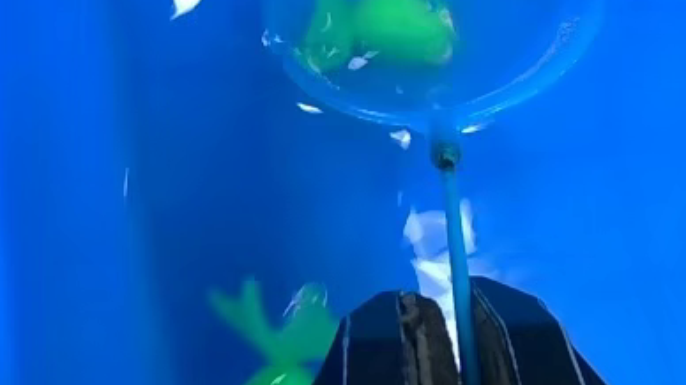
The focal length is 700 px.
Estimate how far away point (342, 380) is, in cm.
6.9
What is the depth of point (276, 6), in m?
0.143
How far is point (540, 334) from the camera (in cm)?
7.4
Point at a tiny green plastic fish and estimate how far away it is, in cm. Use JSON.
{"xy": [398, 22], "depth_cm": 14.4}
